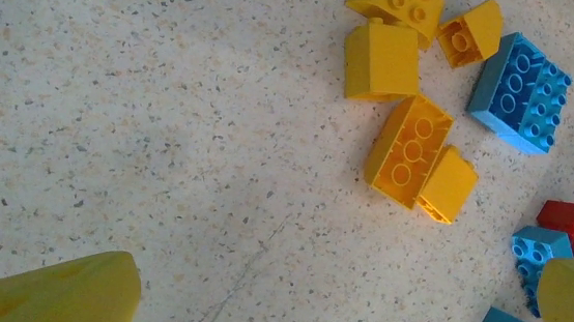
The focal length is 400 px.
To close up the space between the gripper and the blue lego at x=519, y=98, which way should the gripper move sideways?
Right
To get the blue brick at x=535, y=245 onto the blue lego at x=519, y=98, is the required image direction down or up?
Up
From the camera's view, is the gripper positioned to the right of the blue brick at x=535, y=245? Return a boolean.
False
